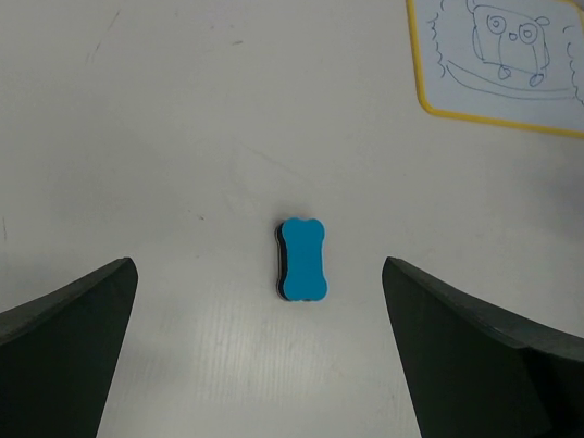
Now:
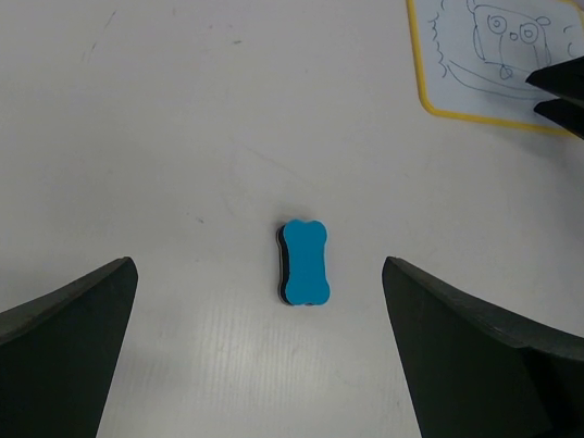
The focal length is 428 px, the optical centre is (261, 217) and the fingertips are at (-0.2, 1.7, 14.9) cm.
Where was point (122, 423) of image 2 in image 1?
[123, 415]
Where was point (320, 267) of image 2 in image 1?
[317, 264]
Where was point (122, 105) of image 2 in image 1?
[125, 105]
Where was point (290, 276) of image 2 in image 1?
[288, 273]
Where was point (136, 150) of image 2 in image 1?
[138, 149]
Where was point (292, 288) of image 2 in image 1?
[289, 284]
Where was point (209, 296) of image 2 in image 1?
[209, 291]
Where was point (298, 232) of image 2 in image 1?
[296, 229]
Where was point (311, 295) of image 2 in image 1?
[309, 291]
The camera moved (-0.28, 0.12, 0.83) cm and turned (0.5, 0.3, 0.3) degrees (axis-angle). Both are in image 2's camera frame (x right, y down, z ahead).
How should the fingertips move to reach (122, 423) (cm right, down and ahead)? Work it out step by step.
Same point in image 1: (123, 415)
Lens distortion: small
With the camera's turn undone = (123, 415) rotated by (-0.5, -0.3, -0.3) degrees = (121, 421)
Parallax in y = 421 - 423 = -2 px, too small to triangulate
Depth by eye: about 30.6 cm
Right of the camera: about -10.1 cm
Down from the camera: about 14.9 cm
From the fingertips = (right, down, depth) - fingertips = (-10.1, 14.9, 30.6) - (-0.2, 1.7, 14.9) = (-9.9, 13.2, 15.7) cm
Between the fingers? no
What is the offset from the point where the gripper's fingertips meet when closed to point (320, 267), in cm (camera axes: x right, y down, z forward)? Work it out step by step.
Same point in image 1: (317, 264)
Lens distortion: small
With the camera's turn undone = (317, 264) rotated by (-0.5, -0.3, -0.3) degrees = (315, 267)
Parallax in x = 315 - 320 = -5 px, too small to triangulate
Depth by eye: about 36.3 cm
Right of the camera = (x - centre x) * depth / focal length = (320 - 261) * 36.3 / 428 = 5.0 cm
Down from the camera = (y - centre y) * depth / focal length = (267 - 217) * 36.3 / 428 = 4.2 cm
From the fingertips = (right, down, depth) - fingertips = (5.0, 4.2, 36.3) - (-0.2, 1.7, 14.9) = (5.2, 2.5, 21.4) cm
Between the fingers? no
